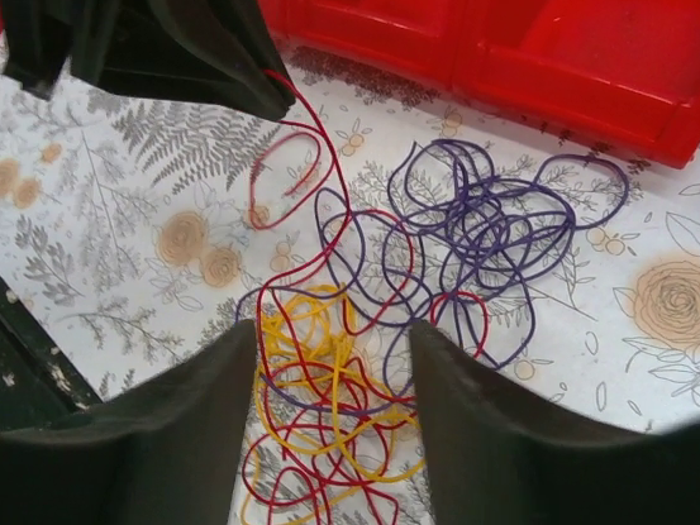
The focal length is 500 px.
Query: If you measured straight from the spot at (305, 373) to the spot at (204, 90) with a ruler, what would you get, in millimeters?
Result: 154 mm
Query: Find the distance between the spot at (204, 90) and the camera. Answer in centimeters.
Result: 20.5 cm
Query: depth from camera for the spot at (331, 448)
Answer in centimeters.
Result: 25.6 cm
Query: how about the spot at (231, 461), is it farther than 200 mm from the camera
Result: No
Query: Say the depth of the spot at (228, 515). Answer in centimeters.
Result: 10.5 cm
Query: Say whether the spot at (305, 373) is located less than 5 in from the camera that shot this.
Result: No
